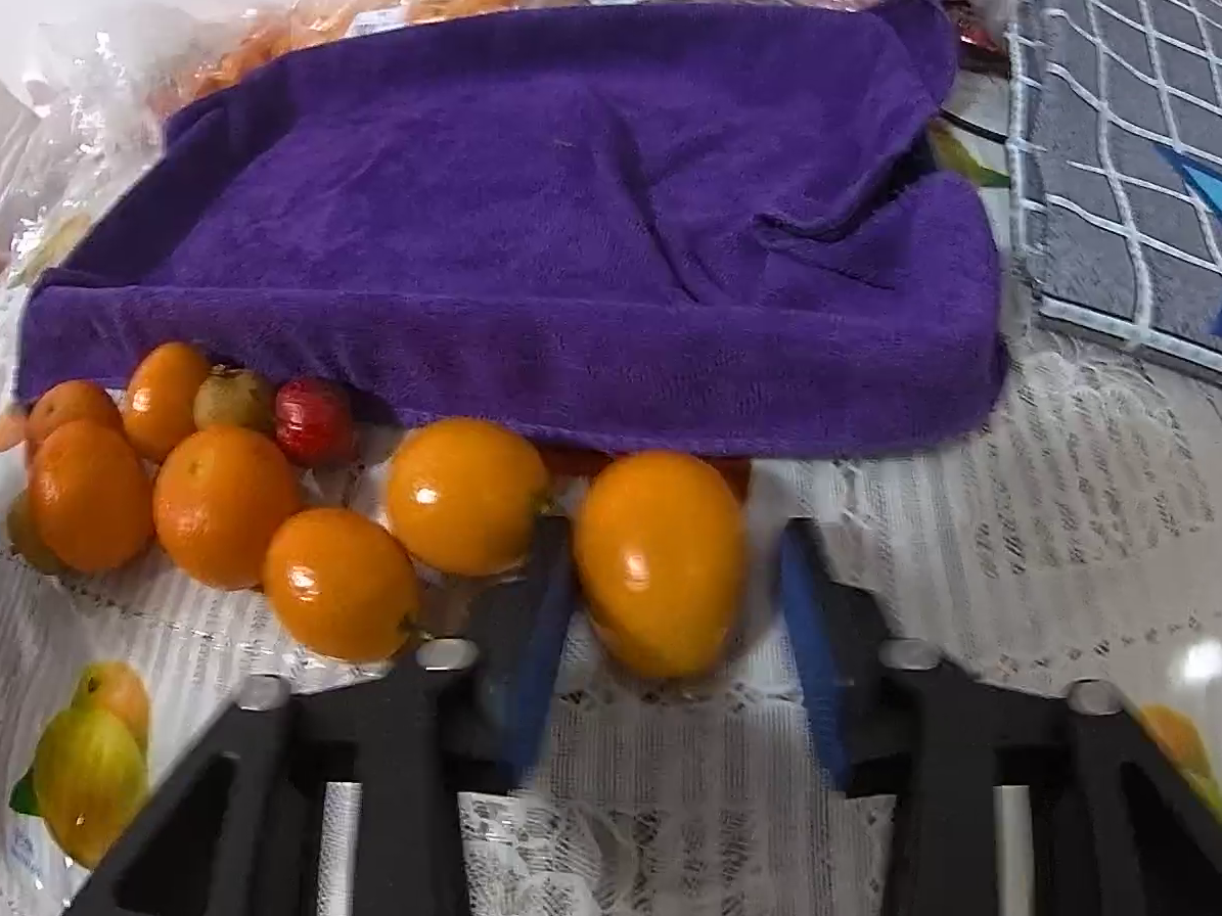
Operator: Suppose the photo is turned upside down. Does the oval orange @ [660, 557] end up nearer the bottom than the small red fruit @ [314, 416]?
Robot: no
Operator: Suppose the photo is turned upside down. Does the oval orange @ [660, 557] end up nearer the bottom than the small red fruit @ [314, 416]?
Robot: no
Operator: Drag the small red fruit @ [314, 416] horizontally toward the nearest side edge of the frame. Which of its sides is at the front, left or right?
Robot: left
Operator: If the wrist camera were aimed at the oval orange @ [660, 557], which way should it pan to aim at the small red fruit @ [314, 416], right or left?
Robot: left
